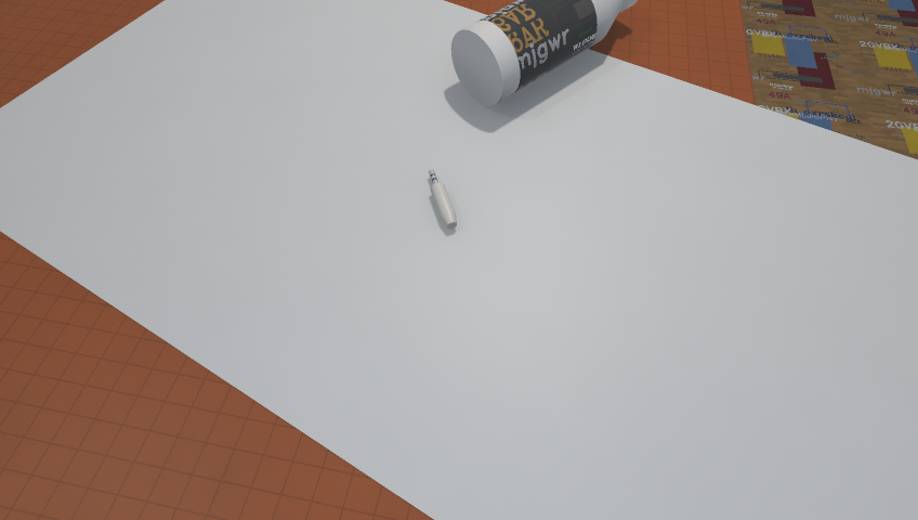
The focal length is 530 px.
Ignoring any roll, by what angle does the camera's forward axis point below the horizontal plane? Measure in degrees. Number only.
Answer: 57
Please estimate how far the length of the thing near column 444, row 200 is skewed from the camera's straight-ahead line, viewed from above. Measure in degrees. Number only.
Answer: 16
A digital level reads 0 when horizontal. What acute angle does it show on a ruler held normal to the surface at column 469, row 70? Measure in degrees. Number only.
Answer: 0
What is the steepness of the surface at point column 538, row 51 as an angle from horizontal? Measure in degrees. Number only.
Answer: 66
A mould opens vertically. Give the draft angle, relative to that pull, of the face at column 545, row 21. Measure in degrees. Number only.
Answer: 57
